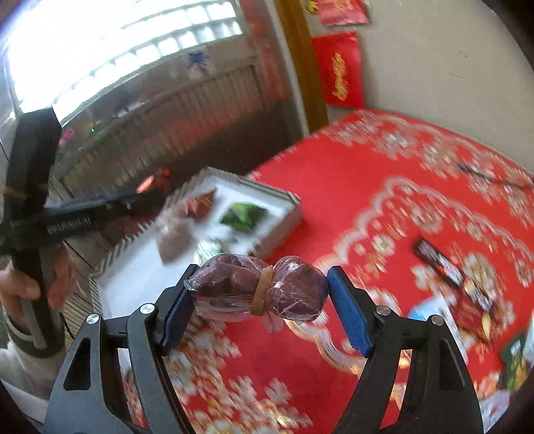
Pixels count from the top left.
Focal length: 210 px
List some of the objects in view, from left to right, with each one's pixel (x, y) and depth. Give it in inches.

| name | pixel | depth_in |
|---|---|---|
| dark red snack packet | [199, 207] | 12.4 |
| green snack packet | [242, 217] | 10.4 |
| red envelope | [338, 56] | 17.9 |

